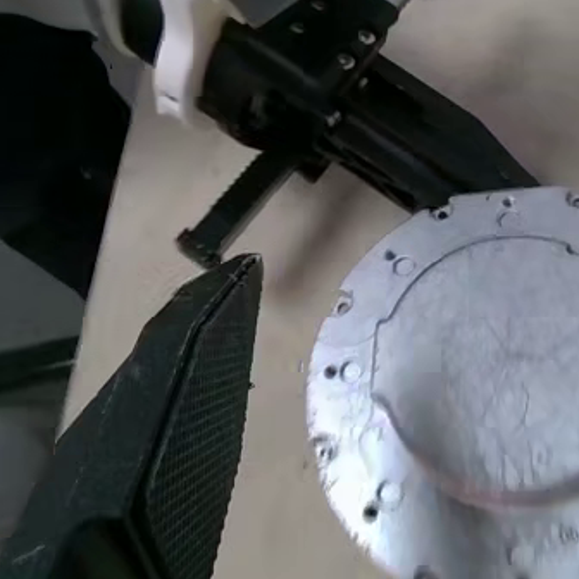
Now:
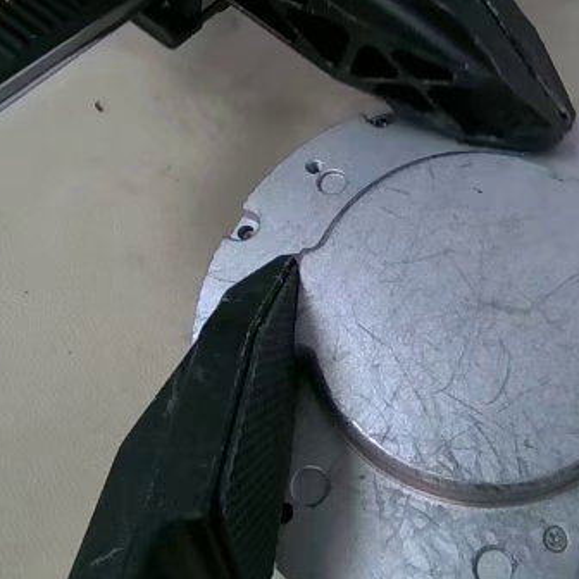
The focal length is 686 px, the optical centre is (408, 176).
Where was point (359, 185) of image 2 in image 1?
[420, 268]
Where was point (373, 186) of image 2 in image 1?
[428, 266]
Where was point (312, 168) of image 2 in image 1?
[389, 255]
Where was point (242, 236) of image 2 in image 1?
[340, 311]
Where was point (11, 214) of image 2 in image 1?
hidden
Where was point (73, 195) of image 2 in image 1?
hidden
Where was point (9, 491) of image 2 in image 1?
hidden
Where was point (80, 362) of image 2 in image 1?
hidden
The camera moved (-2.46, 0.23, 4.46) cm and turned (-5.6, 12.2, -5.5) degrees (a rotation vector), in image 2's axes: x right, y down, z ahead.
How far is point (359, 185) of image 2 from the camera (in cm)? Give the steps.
Match in image 1: (420, 268)
Lens distortion: small
Without the rotation = (420, 268) rotated by (5.6, -12.2, 5.5) degrees = (267, 195)
Disparity in x = 267 - 359 = -92 px
Pixels from centre = 267 - 408 = -141 px
Depth = (focal length × move right - pixels from centre × move ahead) / disparity = (686 × (-2.46) - (-141) × 4.46) / (-92) = (-1687.56 - (-628.86)) / (-92) = -1058.7 / (-92) = 11.5 cm
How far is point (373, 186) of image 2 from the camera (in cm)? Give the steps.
Match in image 1: (428, 266)
Lens distortion: small
Without the rotation = (428, 266) rotated by (5.6, -12.2, 5.5) degrees = (275, 194)
Disparity in x = 275 - 373 = -98 px
Pixels from centre = 275 - 408 = -133 px
Depth = (focal length × move right - pixels from centre × move ahead) / disparity = (686 × (-2.46) - (-133) × 4.46) / (-98) = (-1687.56 - (-593.18)) / (-98) = -1094.38 / (-98) = 11.2 cm
